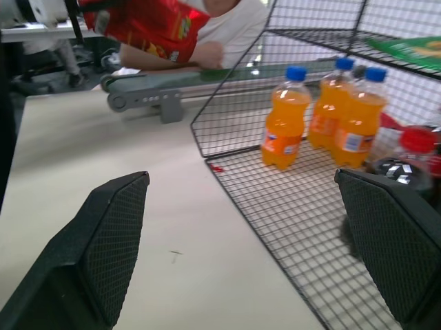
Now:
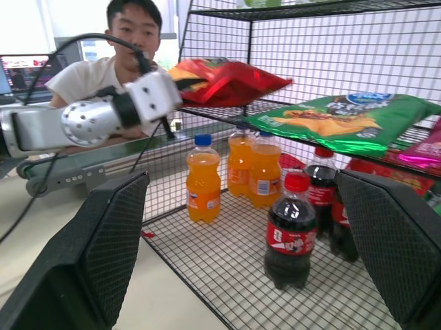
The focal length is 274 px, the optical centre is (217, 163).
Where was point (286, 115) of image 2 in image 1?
[431, 47]
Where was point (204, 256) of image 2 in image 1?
[272, 203]
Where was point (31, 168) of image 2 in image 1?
[112, 83]
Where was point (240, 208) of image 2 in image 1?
[318, 161]
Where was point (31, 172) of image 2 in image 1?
[112, 87]
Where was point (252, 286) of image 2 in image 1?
[322, 246]
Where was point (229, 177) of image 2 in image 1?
[311, 125]
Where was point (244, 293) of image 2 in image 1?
[313, 251]
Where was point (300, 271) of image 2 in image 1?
hidden
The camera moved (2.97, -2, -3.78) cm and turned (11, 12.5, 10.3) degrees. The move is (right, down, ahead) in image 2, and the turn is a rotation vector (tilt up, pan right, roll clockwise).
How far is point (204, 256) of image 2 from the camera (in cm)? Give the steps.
Match in image 1: (272, 203)
Lens distortion: small
Corrected for the turn = (272, 203) rotated by (-11, -12.5, -10.3) degrees = (224, 252)
Parallax in x = 224 − 204 = 20 px
Pixels from centre = 224 − 217 = 7 px
Depth = (focal length × move right − pixels from centre × move ahead) / parallax = (274 × 2.97 − 7 × (-3.78)) / 20 = (813.78 − (-26.46)) / 20 = 840.24 / 20 = 42.0 cm
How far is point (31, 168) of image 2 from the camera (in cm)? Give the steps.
Match in image 1: (112, 83)
Lens distortion: small
Corrected for the turn = (112, 83) rotated by (-11, -12.5, -10.3) degrees = (31, 159)
Parallax in y = 159 − 168 = -9 px, too small to triangulate
Estimated depth ≈ 53.4 cm
